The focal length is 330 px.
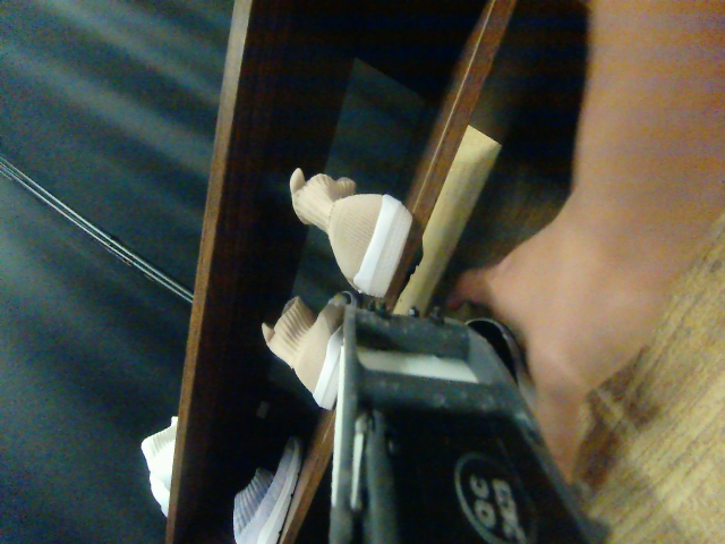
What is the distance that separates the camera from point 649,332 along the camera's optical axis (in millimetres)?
155

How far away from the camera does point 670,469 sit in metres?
0.125

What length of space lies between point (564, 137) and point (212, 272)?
11.71 inches

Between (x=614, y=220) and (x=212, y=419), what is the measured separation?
0.342 metres

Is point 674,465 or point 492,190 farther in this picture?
point 492,190

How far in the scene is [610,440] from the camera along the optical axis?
0.509 feet

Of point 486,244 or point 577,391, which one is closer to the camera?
point 577,391

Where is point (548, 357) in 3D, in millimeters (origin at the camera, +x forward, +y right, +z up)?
(211, 133, -70)

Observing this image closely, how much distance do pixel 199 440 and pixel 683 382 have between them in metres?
0.326

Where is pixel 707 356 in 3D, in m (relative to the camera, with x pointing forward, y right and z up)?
(0.127, 0.144, -0.043)

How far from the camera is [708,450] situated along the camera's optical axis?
0.373 ft

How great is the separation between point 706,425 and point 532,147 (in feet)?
0.907

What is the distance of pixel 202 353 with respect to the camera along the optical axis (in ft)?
0.802

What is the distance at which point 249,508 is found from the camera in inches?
14.16

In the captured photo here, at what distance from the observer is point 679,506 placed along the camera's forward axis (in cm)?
11.5

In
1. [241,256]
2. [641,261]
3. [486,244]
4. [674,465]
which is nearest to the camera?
[674,465]

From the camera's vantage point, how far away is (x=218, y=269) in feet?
0.722

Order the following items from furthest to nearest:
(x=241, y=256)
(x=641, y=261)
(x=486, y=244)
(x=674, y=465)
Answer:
1. (x=486, y=244)
2. (x=241, y=256)
3. (x=641, y=261)
4. (x=674, y=465)

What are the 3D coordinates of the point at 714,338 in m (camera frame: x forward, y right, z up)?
(0.127, 0.146, -0.035)

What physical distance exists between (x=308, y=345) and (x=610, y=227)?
7.85 inches

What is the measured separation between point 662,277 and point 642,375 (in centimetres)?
4.7

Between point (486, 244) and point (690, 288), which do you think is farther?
point (486, 244)

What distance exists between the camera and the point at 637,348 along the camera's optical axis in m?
0.159
